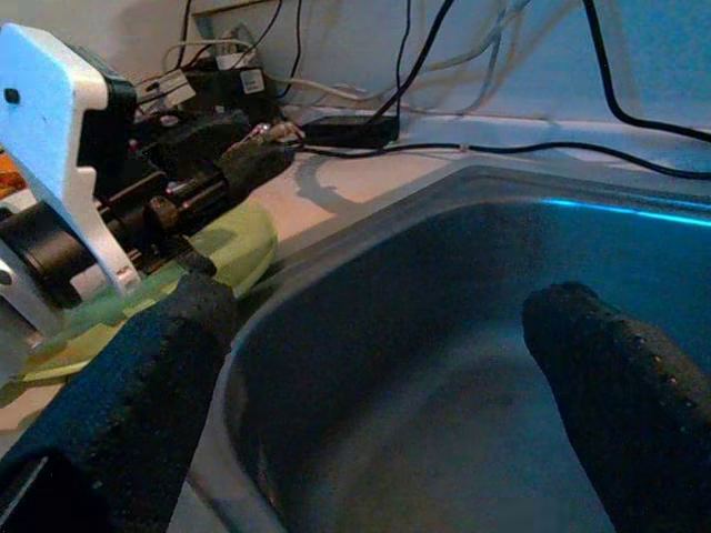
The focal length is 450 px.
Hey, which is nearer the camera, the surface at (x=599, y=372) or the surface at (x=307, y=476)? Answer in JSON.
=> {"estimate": "surface at (x=599, y=372)"}
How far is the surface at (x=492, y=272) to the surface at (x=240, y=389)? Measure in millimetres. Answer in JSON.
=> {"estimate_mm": 264}
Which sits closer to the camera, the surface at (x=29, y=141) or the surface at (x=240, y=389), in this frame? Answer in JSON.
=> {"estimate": "surface at (x=29, y=141)"}
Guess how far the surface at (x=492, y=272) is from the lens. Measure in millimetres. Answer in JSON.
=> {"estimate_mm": 417}
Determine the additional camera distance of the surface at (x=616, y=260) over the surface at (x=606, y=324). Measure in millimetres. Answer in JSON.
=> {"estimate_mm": 285}
